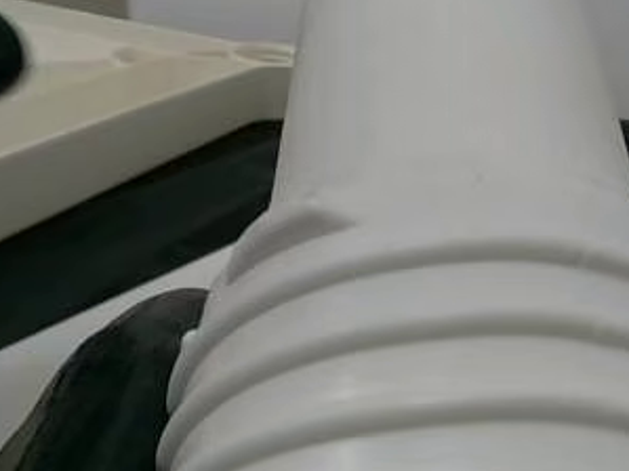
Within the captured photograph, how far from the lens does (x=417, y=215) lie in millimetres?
61

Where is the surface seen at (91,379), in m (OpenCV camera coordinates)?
(-0.018, 0.012, 0.070)

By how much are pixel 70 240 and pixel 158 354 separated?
27.3 centimetres

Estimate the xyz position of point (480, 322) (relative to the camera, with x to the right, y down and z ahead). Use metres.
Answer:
(0.011, 0.006, 0.056)

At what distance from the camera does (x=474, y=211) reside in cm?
6.0

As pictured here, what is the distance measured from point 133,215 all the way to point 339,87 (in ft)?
0.978

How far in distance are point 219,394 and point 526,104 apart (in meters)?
0.034

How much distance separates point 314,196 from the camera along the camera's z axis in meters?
0.065

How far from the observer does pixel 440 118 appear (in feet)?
0.225

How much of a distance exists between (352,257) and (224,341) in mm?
12

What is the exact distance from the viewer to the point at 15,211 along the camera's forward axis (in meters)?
0.345

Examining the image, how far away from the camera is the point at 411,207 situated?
0.062m

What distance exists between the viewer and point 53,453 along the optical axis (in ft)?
0.211

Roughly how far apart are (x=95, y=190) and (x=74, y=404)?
0.331 meters

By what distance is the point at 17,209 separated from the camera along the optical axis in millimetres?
346

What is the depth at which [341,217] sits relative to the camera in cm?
6.3

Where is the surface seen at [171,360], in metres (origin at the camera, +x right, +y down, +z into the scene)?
(-0.012, 0.011, 0.073)
